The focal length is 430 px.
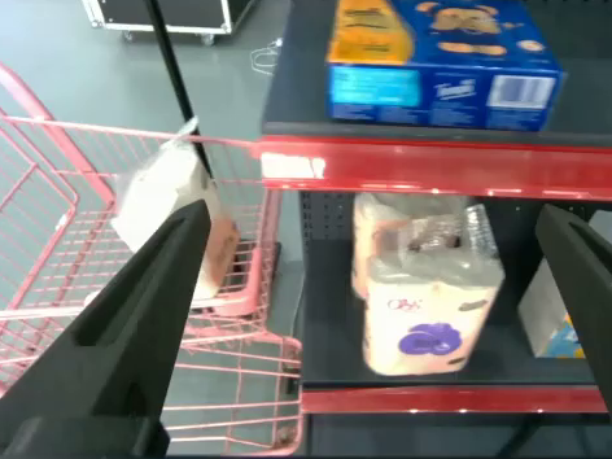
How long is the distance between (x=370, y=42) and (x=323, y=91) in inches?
2.16

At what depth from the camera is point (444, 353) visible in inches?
20.98

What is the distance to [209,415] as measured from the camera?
1027mm

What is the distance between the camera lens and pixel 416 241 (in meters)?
0.495

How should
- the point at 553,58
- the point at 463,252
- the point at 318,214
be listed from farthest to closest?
the point at 318,214 → the point at 463,252 → the point at 553,58

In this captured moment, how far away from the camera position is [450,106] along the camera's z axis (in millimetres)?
284

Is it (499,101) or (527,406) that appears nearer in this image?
(499,101)

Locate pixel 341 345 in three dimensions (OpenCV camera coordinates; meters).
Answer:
(0.053, 0.171, 0.623)

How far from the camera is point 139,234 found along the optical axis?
1.725 ft

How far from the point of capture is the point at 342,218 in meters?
0.752

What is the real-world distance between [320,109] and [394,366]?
0.385 metres

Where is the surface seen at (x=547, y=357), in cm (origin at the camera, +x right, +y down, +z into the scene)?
(35.0, 18.6, 58.4)

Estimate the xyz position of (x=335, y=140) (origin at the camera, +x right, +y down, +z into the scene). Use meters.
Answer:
(0.020, -0.061, 0.294)

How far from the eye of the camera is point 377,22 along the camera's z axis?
310 mm

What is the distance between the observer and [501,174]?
0.943 ft

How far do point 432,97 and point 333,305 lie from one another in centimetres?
45.0

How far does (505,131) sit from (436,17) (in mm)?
103

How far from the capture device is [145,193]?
51.6cm

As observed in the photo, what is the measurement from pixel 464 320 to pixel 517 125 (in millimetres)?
280

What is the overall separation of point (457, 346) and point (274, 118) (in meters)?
0.382

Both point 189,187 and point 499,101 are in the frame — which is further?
point 189,187

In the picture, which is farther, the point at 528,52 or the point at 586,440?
the point at 586,440

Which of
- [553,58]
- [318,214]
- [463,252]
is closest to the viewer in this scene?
[553,58]
